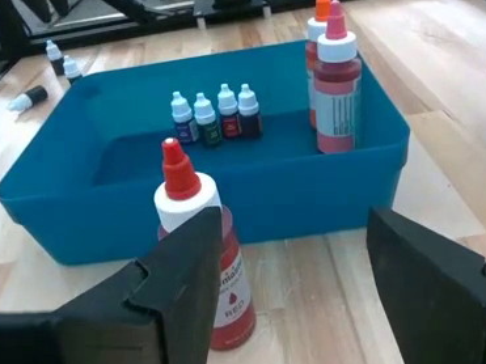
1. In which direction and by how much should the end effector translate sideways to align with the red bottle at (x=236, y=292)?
The side-to-side move that centers the gripper on the red bottle at (x=236, y=292) is 1.8cm to the left.
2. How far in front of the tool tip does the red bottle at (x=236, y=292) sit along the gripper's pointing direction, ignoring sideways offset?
Looking down the gripper's axis, the fingertips are behind the red bottle at (x=236, y=292) by 7.4cm.
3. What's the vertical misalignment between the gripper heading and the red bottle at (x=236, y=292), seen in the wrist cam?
The TCP, moving up or down in the tool frame to center on the red bottle at (x=236, y=292), needs to go 8.3cm down.
